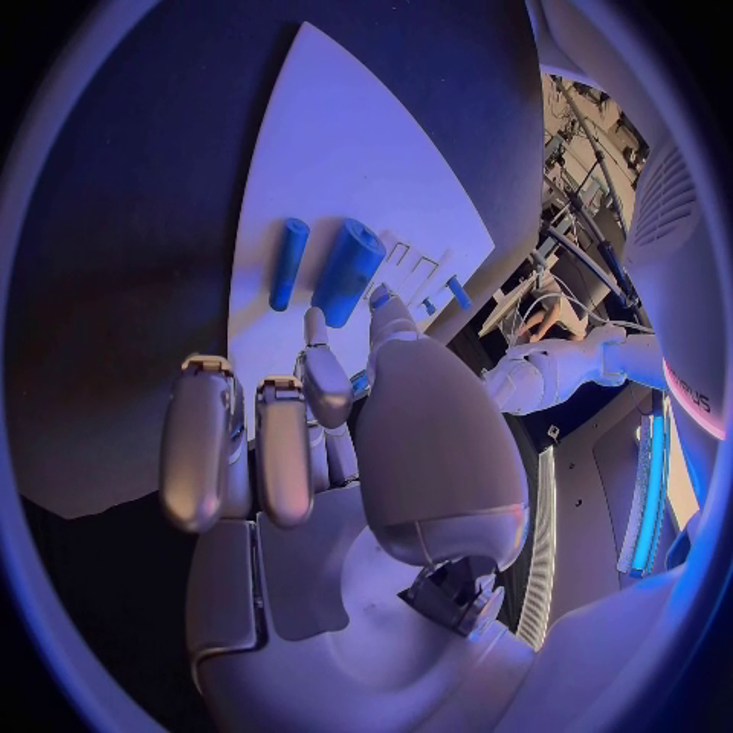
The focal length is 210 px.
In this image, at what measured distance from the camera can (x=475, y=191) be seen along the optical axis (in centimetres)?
17.0

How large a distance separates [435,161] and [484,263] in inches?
11.83

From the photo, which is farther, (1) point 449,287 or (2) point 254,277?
(1) point 449,287

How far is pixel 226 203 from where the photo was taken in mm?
78

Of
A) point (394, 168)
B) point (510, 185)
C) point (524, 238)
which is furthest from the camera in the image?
point (524, 238)

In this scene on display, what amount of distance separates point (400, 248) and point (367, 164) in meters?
0.066

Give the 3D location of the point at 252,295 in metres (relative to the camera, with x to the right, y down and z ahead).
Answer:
(-0.074, -0.038, 0.126)

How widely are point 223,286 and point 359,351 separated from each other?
0.718 feet

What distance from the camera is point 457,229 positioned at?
0.204m

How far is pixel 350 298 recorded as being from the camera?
0.459 ft

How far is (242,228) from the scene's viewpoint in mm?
90

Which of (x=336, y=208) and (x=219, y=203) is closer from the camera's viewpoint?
(x=219, y=203)

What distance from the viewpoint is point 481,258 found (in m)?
0.314

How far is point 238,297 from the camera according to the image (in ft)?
0.392

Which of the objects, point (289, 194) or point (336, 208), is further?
point (336, 208)

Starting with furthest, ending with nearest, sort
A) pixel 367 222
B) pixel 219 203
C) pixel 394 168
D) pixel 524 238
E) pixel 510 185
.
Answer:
1. pixel 524 238
2. pixel 510 185
3. pixel 367 222
4. pixel 394 168
5. pixel 219 203

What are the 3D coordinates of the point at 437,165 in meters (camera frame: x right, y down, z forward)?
(0.060, -0.125, 0.124)

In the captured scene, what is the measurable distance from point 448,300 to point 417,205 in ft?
0.805

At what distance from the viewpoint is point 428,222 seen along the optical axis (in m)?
0.170

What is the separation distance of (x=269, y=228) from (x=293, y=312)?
69 millimetres

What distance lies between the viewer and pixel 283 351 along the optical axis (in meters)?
0.194

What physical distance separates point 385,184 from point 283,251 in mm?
78

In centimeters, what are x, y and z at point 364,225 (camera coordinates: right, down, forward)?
(0.2, -8.2, 13.6)
